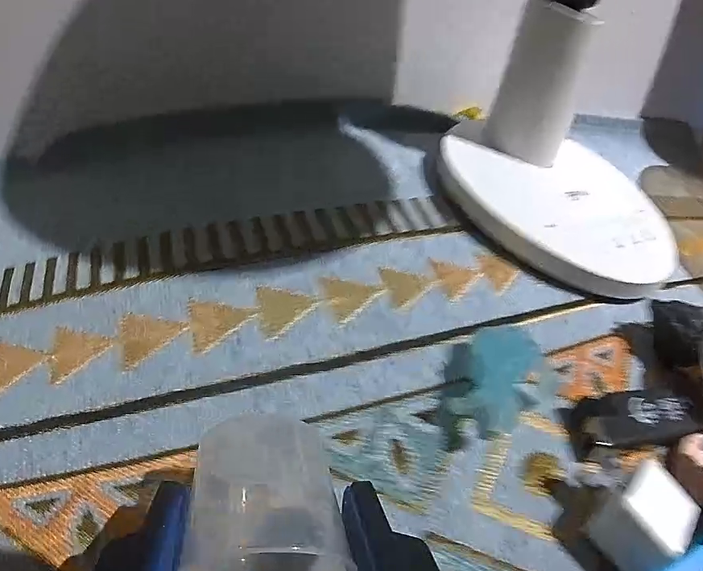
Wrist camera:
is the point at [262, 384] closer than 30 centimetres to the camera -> Yes
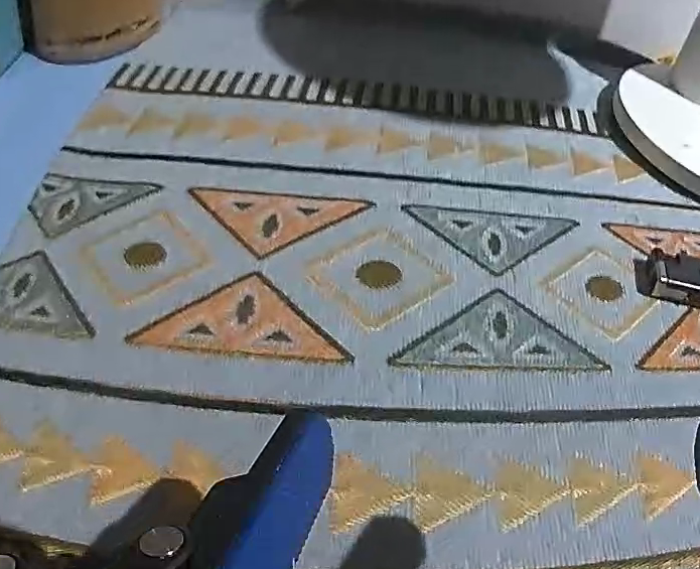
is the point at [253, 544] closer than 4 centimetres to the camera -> No
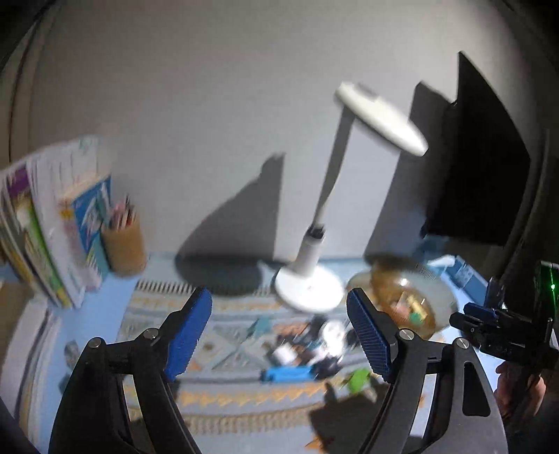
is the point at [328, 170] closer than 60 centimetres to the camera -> Yes
